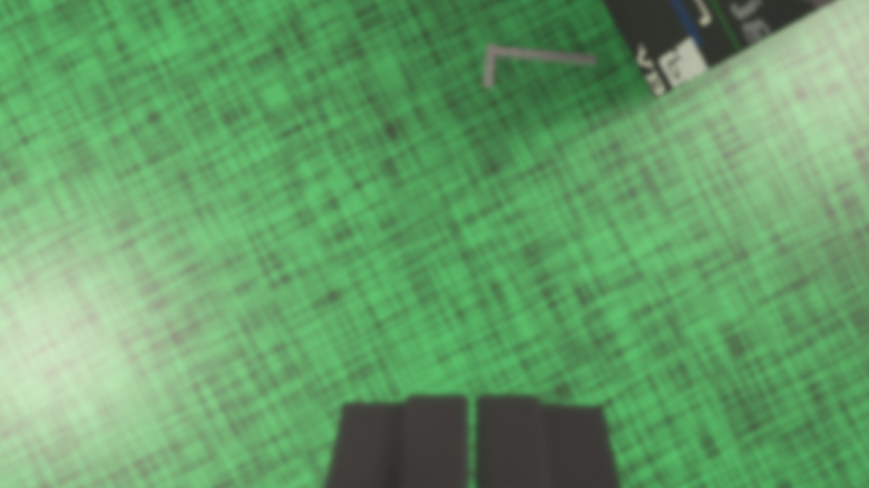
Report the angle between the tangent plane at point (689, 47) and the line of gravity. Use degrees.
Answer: 0
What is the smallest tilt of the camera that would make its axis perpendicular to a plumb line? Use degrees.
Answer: 89
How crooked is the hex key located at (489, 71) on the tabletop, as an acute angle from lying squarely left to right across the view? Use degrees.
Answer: 5
